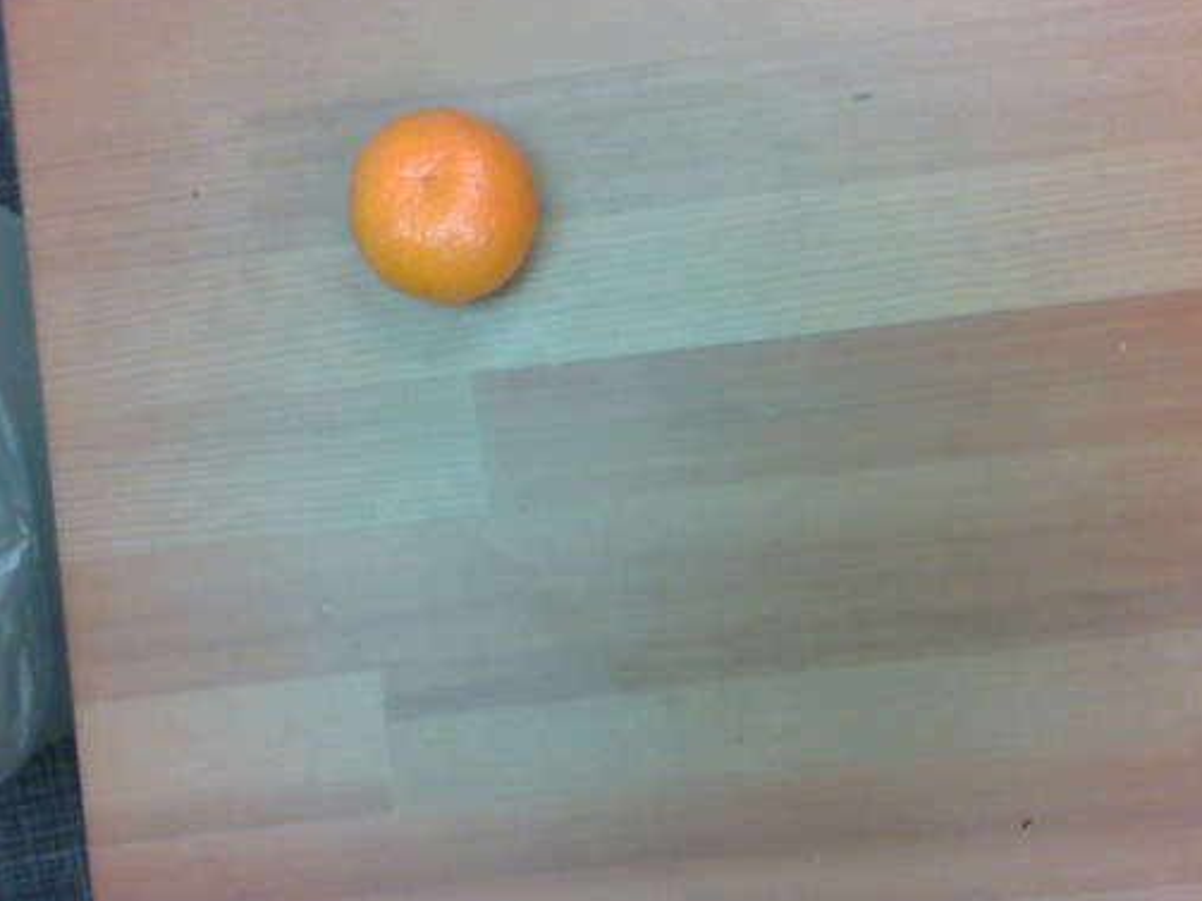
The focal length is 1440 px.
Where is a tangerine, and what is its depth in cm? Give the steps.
Location: (445, 209)
Endpoints: (445, 108), (445, 302)
Span in pixels = 302 - 108 = 194 px
Actual span: about 5.4 cm
Depth = focal length * actual span / span in pixels = 1440 * 5.4 / 194 = 40.1 cm
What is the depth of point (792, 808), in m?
0.418
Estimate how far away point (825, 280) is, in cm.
42.5
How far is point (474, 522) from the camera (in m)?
0.424
